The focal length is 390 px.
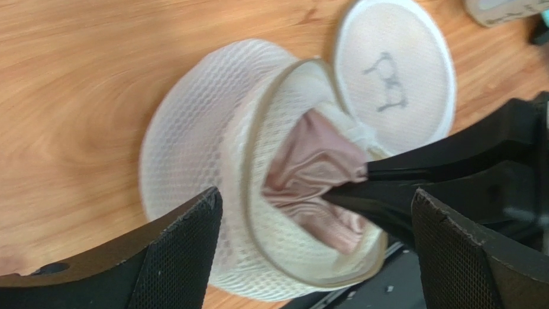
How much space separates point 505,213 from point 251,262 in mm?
120

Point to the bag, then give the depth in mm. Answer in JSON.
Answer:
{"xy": [311, 163], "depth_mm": 208}

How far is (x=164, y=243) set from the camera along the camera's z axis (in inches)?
3.83

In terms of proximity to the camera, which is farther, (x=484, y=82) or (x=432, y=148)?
(x=484, y=82)

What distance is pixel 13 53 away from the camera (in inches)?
8.99

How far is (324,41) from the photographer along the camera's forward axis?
0.321m

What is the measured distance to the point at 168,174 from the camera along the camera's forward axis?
23.0 centimetres

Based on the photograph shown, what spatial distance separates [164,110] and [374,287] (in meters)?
0.233

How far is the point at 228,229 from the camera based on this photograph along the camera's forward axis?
19.7 cm

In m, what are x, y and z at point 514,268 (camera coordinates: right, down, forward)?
(0.047, 0.022, 0.070)

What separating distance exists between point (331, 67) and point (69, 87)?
19.2 cm

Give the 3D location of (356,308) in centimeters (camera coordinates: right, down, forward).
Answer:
(7.1, 13.3, 32.6)

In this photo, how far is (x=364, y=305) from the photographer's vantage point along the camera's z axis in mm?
330

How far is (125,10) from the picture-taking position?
25.4 cm

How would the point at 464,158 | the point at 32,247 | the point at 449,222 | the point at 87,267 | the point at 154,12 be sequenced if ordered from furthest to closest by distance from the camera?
the point at 154,12 → the point at 32,247 → the point at 464,158 → the point at 449,222 → the point at 87,267

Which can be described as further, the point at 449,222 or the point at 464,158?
the point at 464,158

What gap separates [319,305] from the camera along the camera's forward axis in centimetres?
31.4

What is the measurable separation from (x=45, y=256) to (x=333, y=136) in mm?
177
